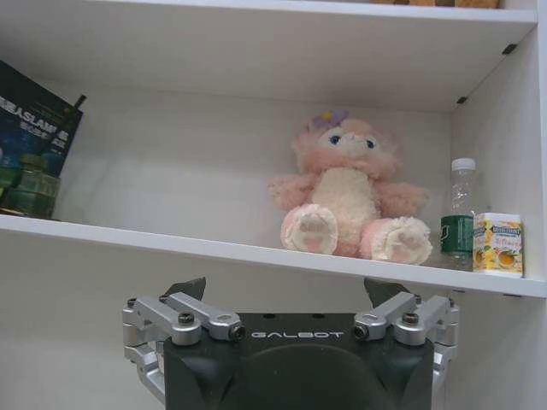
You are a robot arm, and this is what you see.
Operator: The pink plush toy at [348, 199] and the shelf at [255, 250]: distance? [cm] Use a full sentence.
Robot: The distance from the pink plush toy at [348, 199] to the shelf at [255, 250] is 17.9 centimetres.
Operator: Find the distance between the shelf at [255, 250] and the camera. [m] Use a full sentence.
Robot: Measured from the camera, the shelf at [255, 250] is 0.391 metres away.
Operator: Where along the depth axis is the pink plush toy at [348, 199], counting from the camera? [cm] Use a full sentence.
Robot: The pink plush toy at [348, 199] appears at a camera distance of 49.5 centimetres.
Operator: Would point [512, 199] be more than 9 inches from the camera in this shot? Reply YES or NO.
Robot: YES
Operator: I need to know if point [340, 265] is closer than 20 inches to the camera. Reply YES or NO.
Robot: YES
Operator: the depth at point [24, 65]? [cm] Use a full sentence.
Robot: The camera sees point [24, 65] at a depth of 68.6 centimetres.
